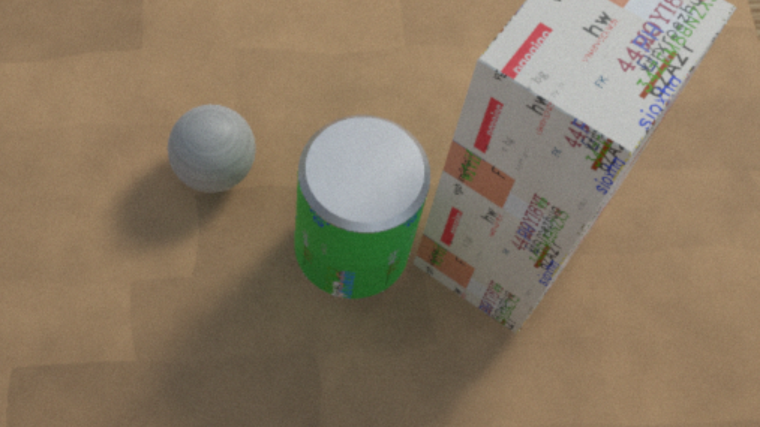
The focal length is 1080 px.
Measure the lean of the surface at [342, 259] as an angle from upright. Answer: approx. 0°
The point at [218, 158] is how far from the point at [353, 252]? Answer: approx. 11 cm
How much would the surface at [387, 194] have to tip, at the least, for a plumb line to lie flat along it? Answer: approx. 90°
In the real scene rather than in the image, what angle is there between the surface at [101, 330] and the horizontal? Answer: approx. 0°
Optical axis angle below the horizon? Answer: approx. 64°
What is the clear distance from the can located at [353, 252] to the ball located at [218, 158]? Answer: approx. 4 cm
